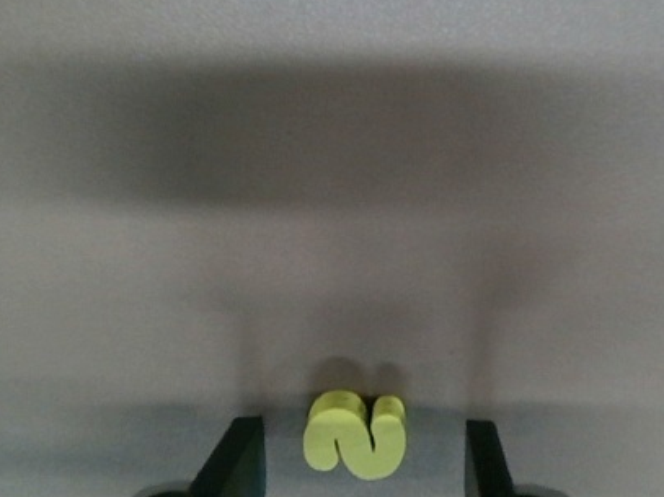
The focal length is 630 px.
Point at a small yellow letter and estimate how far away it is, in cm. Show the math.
Pixel: (335, 427)
Endpoints: (306, 430), (405, 441)
Apparent span = sqrt((405 - 306)^2 + (441 - 430)^2) = 100 px
Real span ≈ 2.4 cm
Depth = focal length * real span / apparent span = 630 * 2.4 / 100 = 15.1 cm
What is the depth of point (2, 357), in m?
0.152
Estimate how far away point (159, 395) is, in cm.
15.5
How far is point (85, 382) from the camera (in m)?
0.154
